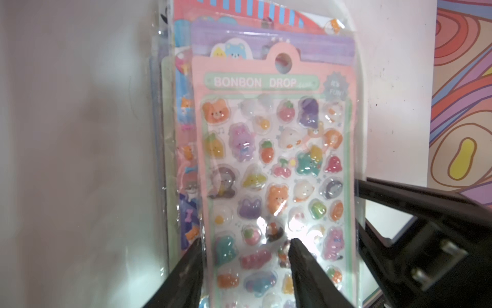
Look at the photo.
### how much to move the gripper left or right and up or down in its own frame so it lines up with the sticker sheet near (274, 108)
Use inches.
0.6 to the right; 2.5 up

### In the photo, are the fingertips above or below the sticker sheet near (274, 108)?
below

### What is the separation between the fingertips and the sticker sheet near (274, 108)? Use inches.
2.9

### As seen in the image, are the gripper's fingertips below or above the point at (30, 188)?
below

